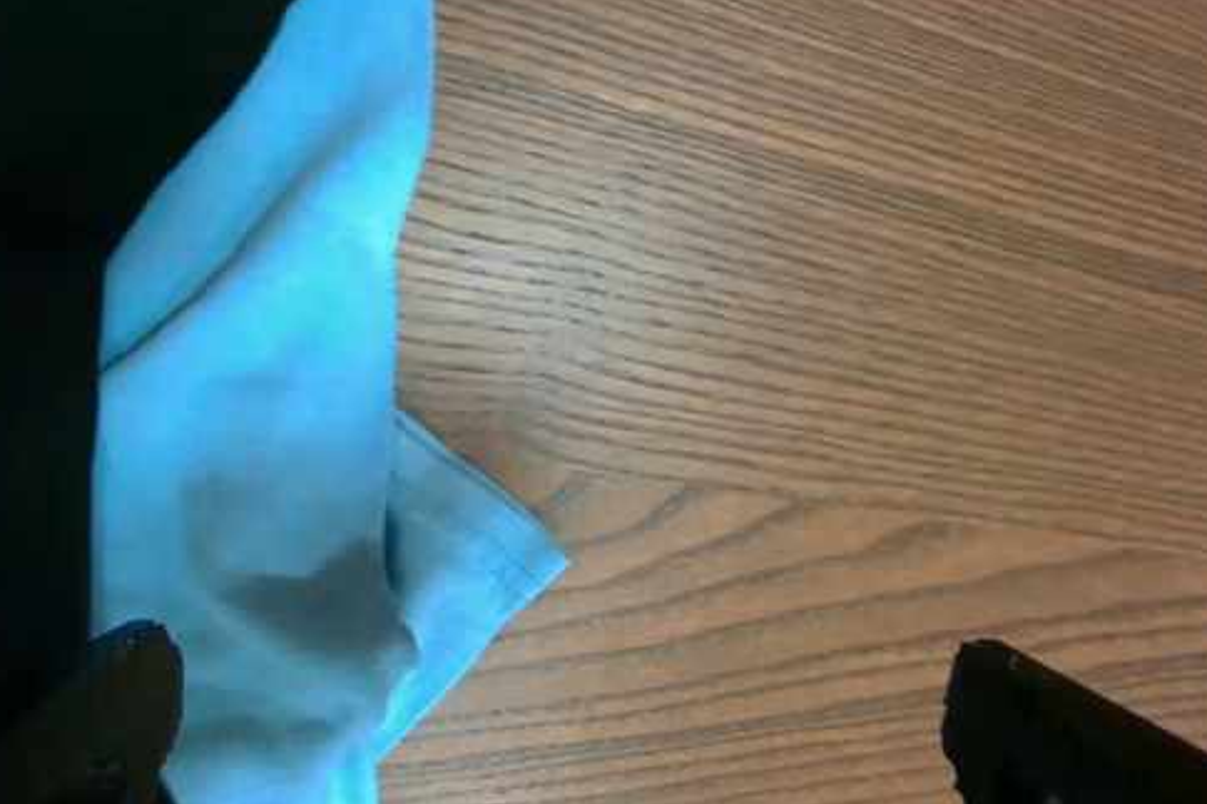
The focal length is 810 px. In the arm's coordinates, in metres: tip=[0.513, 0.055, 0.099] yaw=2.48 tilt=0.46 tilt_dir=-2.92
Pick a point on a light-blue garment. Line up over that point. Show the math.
Light-blue garment: at (329, 556)
Where the gripper would land: (438, 484)
Gap right in the image ≈ -0.025 m
Gap up in the image ≈ -0.012 m
Image right, in the arm's axes = (cos(yaw), sin(yaw)) = (cos(2.48), sin(2.48)) = (-0.789, 0.614)
Image up, in the arm's axes = (-sin(yaw), cos(yaw)) = (-0.614, -0.789)
Move = gap right × image right + gap up × image up = -0.025 × (-0.789, 0.614) + (-0.012) × (-0.614, -0.789) = (0.027, -0.006) m
Goal = tip + move = (0.513, 0.055) + (0.027, -0.006) = (0.540, 0.049) m
Length of the move = √(0.027² + (-0.006)²) = 0.028 m
Lined up before the move (within 0.02 m)? 0.028 ≥ 0.02, so no
